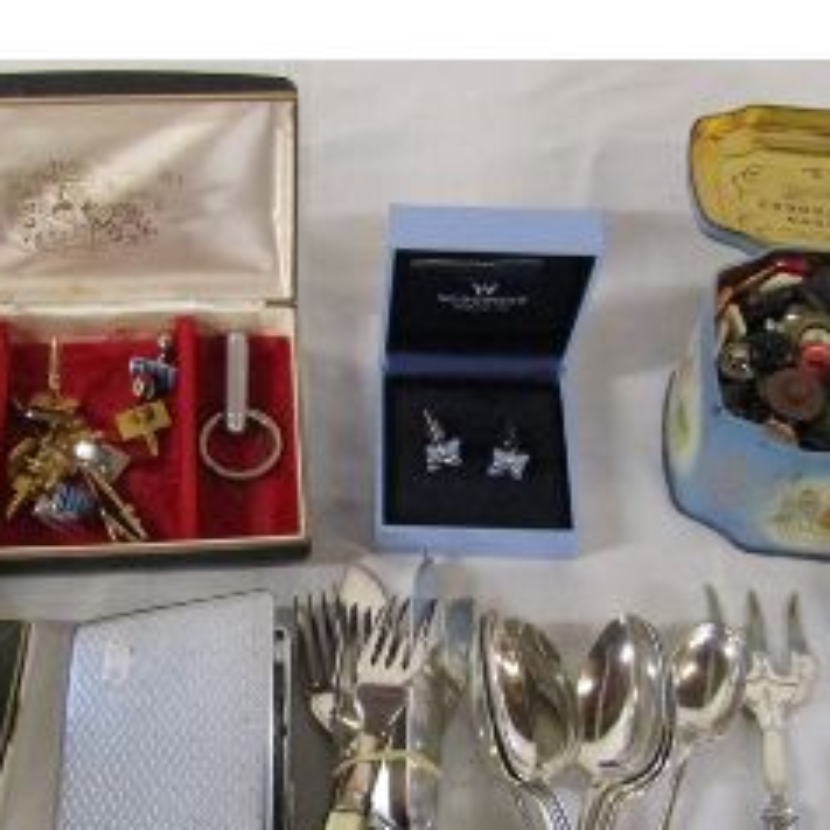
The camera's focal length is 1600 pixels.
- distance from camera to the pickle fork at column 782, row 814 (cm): 51.4
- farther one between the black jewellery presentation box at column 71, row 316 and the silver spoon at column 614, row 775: black jewellery presentation box
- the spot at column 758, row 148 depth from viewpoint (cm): 61.8
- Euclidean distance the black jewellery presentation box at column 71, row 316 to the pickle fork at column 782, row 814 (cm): 32.3
